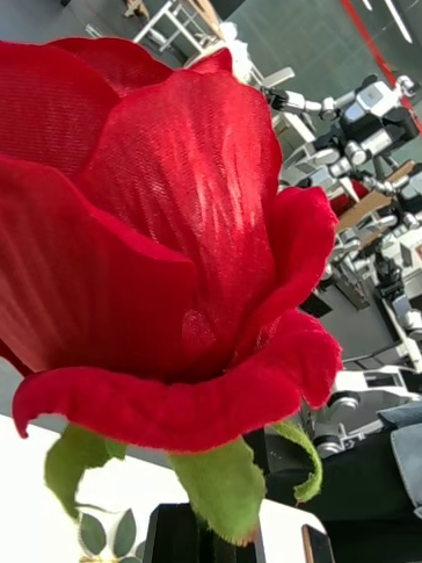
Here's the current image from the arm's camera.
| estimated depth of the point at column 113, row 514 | 0.532 m |
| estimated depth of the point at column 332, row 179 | 2.567 m |
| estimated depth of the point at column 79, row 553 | 0.480 m |
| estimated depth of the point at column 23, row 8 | 2.971 m |
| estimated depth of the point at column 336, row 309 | 4.692 m |
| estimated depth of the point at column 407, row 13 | 5.420 m |
